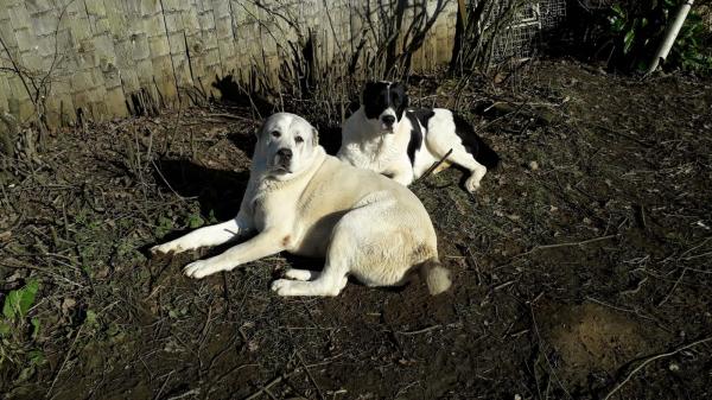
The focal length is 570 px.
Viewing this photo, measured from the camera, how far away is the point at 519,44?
7.36 m

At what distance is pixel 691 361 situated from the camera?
3256 millimetres

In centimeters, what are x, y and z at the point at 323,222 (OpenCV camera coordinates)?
(-22, 15, 386)

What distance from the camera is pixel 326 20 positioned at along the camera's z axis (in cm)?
606

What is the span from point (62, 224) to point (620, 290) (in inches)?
154

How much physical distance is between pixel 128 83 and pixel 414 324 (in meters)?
3.70

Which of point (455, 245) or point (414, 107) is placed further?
point (414, 107)

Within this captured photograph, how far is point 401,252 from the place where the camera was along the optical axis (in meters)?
3.56

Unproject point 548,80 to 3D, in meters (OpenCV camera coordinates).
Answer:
(2.35, -1.46, 6.91)

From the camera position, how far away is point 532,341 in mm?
3375

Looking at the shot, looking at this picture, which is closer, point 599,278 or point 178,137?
point 599,278

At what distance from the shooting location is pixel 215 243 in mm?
4020

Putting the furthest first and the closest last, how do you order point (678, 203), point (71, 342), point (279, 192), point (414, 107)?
point (414, 107)
point (678, 203)
point (279, 192)
point (71, 342)

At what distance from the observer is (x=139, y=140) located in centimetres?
519

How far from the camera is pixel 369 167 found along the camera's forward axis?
5.02m

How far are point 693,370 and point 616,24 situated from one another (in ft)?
17.1

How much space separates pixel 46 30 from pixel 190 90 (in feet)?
4.56

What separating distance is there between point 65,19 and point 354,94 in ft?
9.01

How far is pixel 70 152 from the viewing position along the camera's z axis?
16.3 feet

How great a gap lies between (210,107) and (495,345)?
12.9 ft

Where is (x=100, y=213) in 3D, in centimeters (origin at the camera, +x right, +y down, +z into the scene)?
(-191, 10, 424)

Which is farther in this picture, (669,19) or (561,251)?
(669,19)

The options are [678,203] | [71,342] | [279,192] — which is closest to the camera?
[71,342]
